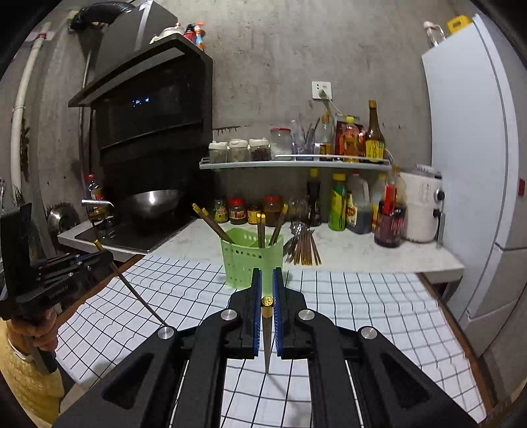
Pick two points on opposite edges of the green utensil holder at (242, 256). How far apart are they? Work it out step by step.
Physical span ≈ 14.1 cm
Edges: (222, 256), (281, 267)
Span in the image = √((281 − 222)² + (267 − 256)²) = 60 px
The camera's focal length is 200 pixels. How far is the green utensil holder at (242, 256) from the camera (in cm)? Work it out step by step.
Distance = focal length × physical span ÷ span in the image = 200 × 14.1 ÷ 60 = 47.0 cm
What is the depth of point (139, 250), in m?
0.68
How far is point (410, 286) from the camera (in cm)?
43.3
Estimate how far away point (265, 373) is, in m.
0.26
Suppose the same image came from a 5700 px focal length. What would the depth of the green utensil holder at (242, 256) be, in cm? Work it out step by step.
Distance = focal length × physical span ÷ span in the image = 5700 × 14.1 ÷ 60 = 1339.5 cm
